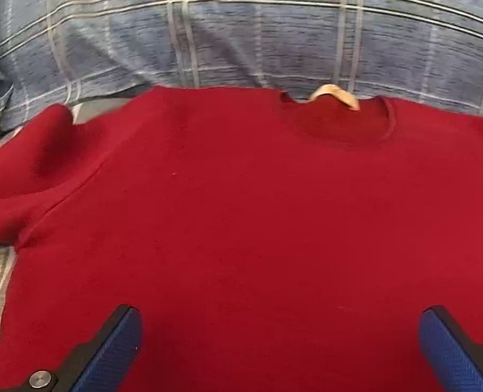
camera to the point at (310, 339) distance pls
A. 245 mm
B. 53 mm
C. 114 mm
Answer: C.
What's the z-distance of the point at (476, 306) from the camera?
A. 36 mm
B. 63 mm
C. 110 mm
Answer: C.
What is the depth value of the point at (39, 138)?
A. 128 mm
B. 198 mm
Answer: B.
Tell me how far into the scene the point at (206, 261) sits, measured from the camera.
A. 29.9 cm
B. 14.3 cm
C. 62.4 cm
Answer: B.
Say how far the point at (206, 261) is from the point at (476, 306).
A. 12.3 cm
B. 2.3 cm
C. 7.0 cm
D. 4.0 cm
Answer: A.
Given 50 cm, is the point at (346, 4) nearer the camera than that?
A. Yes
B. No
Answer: A.
